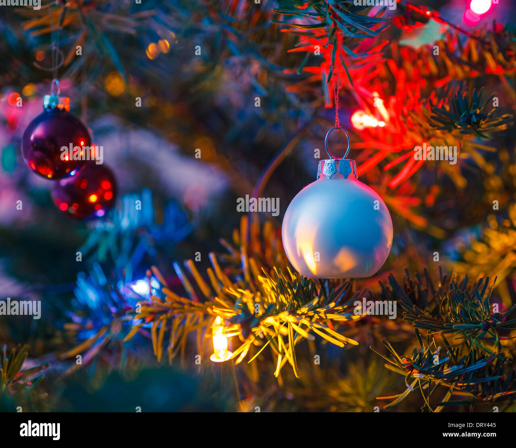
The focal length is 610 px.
> Has the red ornament ball near (53, 142) got more than 20 inches of space between it and the camera? True or false?
False
> how far is it the string light bulb near (220, 341) to the surface at (468, 325)
I need it in inches.
3.5 inches
> Distance of the white ornament ball near (337, 226) from the lens, in inches?
7.5 inches
> What distance is the red hanging string from the camera at, in inches?
8.1 inches
